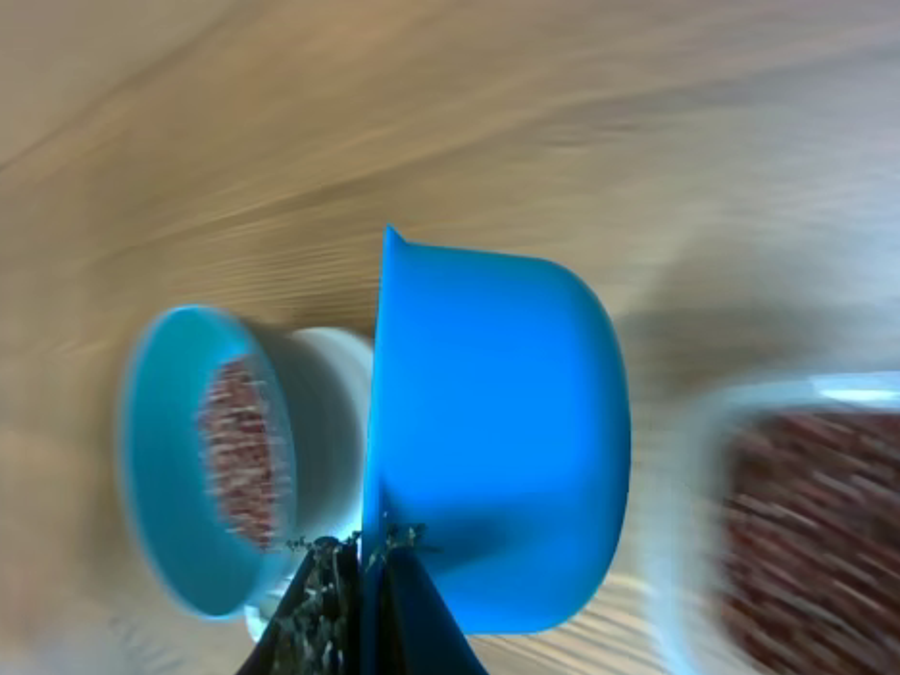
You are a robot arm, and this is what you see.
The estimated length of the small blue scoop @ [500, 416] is 7.0 cm.
